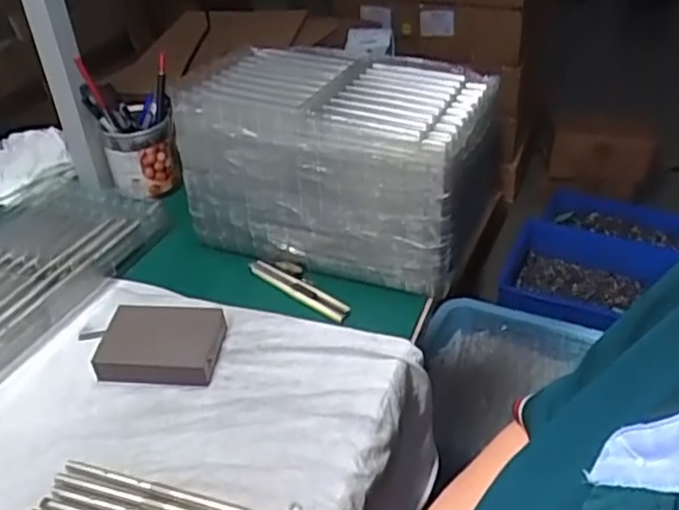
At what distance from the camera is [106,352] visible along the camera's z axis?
55.5 centimetres

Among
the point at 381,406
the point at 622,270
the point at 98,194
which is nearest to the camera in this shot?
the point at 381,406

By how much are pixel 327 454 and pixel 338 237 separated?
217 millimetres

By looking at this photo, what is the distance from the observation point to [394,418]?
52.4 cm

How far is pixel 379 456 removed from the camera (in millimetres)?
497

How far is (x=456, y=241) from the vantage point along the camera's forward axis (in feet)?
1.955

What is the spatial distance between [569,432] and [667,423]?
0.291 feet

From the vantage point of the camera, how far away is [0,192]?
0.780 meters

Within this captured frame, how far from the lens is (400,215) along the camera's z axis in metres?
0.585

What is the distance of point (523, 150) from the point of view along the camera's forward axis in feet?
6.241

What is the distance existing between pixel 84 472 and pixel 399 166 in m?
0.338

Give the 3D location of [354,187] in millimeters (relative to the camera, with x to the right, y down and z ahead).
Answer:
(13, -59, 587)

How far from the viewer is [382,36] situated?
1.461m

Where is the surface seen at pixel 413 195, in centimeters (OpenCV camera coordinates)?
(6.3, -5.1, 56.7)

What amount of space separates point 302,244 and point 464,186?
0.562ft

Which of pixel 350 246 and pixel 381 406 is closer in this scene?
pixel 381 406

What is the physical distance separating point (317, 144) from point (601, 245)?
49.49 inches

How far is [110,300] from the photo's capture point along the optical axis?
0.650m

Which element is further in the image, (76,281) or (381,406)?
(76,281)

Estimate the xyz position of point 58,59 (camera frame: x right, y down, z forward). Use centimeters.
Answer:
(-28.7, -20.0, 68.0)

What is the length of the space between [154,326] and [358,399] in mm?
192

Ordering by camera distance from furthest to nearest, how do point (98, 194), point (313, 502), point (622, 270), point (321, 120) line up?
point (622, 270) > point (98, 194) > point (321, 120) > point (313, 502)

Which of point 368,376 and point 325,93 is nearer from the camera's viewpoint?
point 368,376
